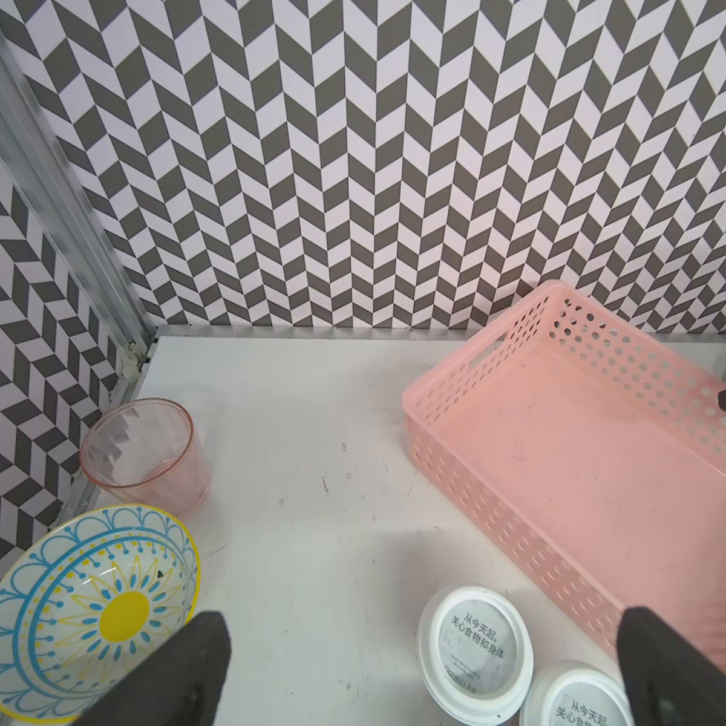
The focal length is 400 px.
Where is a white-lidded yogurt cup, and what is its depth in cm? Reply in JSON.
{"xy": [474, 648], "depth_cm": 25.2}
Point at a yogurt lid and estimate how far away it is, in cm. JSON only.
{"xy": [575, 697], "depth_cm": 23.8}
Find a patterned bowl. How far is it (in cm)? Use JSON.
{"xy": [95, 596], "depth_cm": 29.6}
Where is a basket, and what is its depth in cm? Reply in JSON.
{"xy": [644, 503], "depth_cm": 40.3}
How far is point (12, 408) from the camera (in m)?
0.339
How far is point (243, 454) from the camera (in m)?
0.395
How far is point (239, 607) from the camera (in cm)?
31.3
